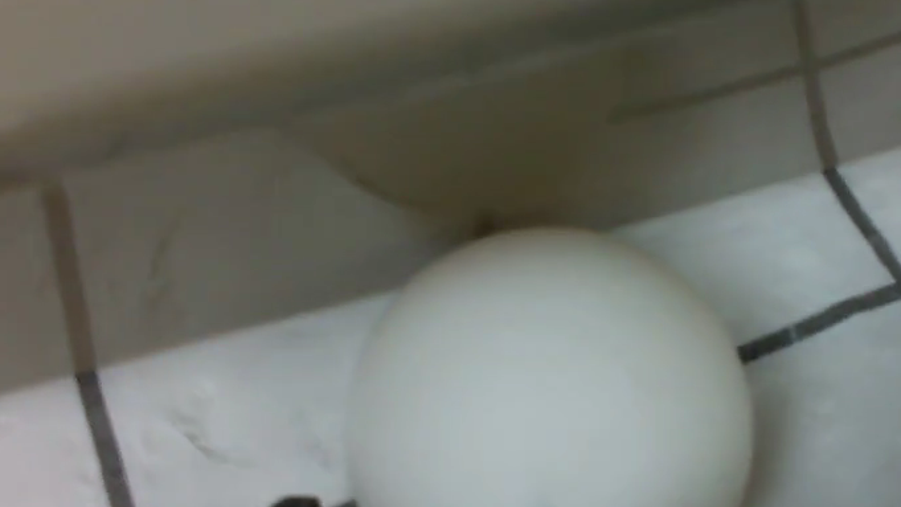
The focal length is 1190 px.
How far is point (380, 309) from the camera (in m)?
0.149
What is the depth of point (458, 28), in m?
0.061
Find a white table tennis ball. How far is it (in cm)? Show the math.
Pixel: (551, 417)
Edges: (351, 468), (748, 394)
Span in pixels = √((748 − 351)² + (468 − 394)²) = 404 px
Physical span ≈ 4.1 cm
Depth = focal length × physical span / span in pixels = 1190 × 4.1 / 404 = 12.1 cm
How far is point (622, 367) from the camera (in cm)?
11.5
